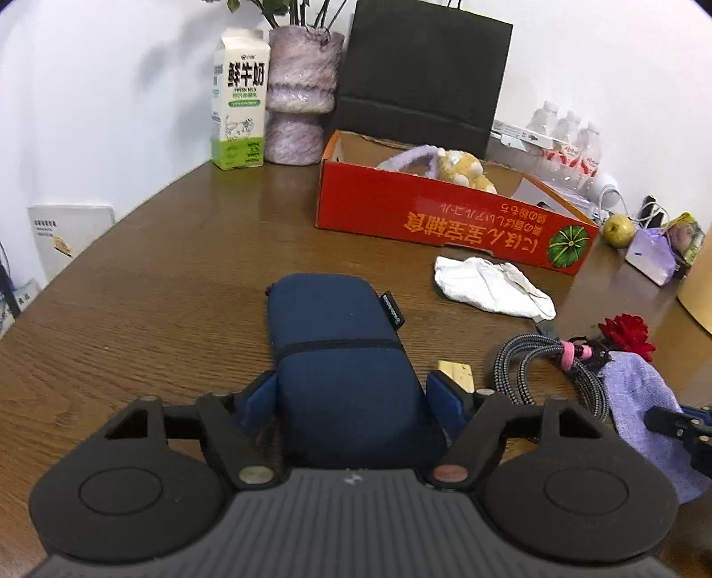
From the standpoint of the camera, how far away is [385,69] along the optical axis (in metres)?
0.426

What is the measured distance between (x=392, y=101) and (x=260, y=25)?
0.315 m

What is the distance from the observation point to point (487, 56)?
1.282 ft

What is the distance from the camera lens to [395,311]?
0.198 m

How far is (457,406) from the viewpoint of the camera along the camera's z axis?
109mm

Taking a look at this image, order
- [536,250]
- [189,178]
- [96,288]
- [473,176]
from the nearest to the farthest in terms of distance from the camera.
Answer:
[96,288]
[536,250]
[473,176]
[189,178]

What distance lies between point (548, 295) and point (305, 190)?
0.318m

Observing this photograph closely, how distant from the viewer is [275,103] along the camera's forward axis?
44.3 centimetres

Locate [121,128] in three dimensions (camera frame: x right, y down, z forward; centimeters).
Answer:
(-53.5, -38.6, 55.2)

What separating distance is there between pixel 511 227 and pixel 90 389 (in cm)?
38.0

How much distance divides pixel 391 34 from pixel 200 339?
0.498 meters

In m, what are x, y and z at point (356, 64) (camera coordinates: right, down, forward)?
(0.004, -0.357, 0.422)

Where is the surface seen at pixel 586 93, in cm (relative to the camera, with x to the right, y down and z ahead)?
(49.9, -43.6, 48.0)

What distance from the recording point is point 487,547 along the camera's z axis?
0.125ft

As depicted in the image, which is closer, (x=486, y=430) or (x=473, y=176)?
(x=486, y=430)

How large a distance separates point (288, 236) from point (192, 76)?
0.512m

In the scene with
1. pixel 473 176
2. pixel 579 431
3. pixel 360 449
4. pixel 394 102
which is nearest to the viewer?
pixel 579 431

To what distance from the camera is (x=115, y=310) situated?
0.189 meters

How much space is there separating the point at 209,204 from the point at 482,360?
1.070 ft

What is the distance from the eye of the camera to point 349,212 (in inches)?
12.30

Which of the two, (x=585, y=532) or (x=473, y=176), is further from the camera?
(x=473, y=176)

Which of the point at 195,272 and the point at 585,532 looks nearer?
the point at 585,532

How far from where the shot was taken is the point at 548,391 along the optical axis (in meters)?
0.188
